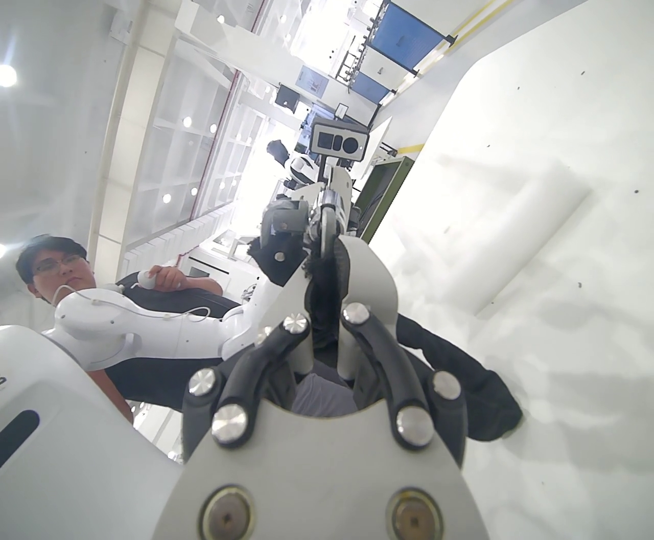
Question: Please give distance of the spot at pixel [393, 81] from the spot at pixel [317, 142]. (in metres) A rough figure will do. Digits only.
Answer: 5.3

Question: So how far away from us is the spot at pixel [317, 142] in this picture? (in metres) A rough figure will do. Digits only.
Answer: 0.3

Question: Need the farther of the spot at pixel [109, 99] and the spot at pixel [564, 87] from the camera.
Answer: spot at pixel [109, 99]

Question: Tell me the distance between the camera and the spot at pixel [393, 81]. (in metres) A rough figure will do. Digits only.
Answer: 4.4

